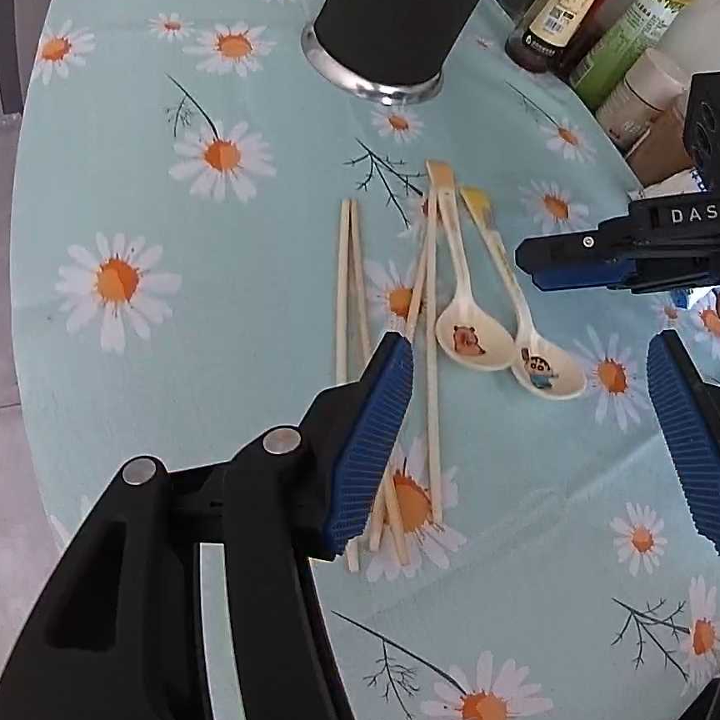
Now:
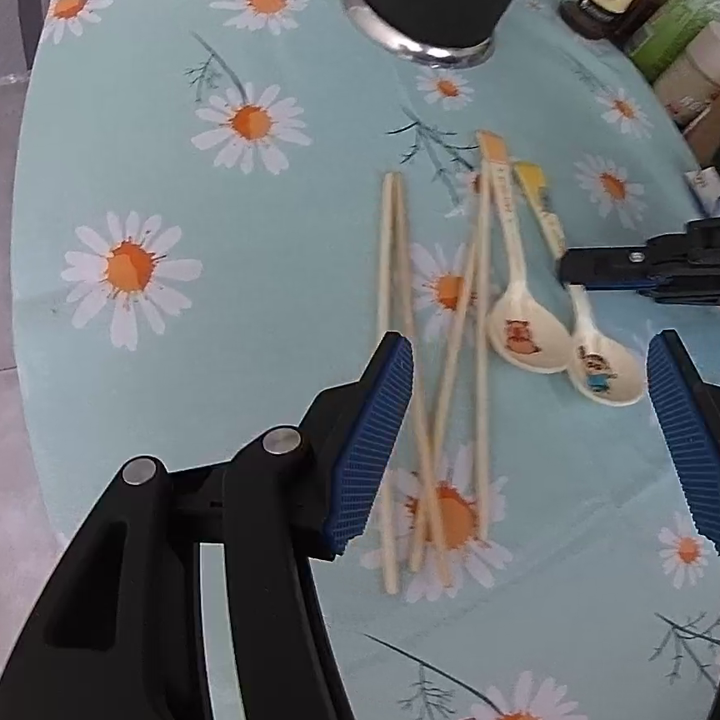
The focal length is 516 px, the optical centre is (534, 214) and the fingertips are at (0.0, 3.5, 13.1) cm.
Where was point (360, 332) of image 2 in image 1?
[323, 340]
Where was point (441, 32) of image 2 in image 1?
[392, 70]
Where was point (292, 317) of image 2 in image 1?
[261, 326]
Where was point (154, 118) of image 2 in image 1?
[136, 152]
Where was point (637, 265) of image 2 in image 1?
[589, 250]
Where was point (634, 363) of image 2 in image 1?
[574, 364]
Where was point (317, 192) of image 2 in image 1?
[281, 216]
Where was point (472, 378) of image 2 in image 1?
[424, 378]
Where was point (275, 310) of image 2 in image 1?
[246, 319]
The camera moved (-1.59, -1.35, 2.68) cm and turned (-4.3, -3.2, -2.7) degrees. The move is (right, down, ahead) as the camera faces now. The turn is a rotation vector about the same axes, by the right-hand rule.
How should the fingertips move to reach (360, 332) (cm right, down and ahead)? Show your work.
Same point in image 1: (323, 340)
Lens distortion: large, but it has little effect on this depth
With the camera's turn undone = (323, 340) rotated by (4.3, 3.2, 2.7) degrees = (354, 288)
Shift in y = 288 − 332 = -44 px
Pixels from centre = 288 − 214 = 74 px
Depth = (focal length × move down − pixels from centre × move ahead) / shift = (516 × (-1.35) − 74 × 2.68) / (-44) = (-696.6 − 198.32) / (-44) = -894.92 / (-44) = 20.3 cm
Right of the camera ≈ -7.3 cm
Down from the camera ≈ 4.9 cm
From the fingertips = (right, down, depth) − fingertips = (-7.3, 4.9, 20.3) − (0.0, 3.5, 13.1) = (-7.3, 1.4, 7.2) cm
Between the fingers? no
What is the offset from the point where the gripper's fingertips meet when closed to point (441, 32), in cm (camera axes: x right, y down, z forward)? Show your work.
Same point in image 1: (392, 70)
Lens distortion: too large to triangulate
Estimated depth ≈ 31.7 cm
Right of the camera ≈ -6.1 cm
Down from the camera ≈ -11.9 cm
From the fingertips = (right, down, depth) − fingertips = (-6.1, -11.9, 31.7) − (0.0, 3.5, 13.1) = (-6.1, -15.4, 18.6) cm
Between the fingers? no
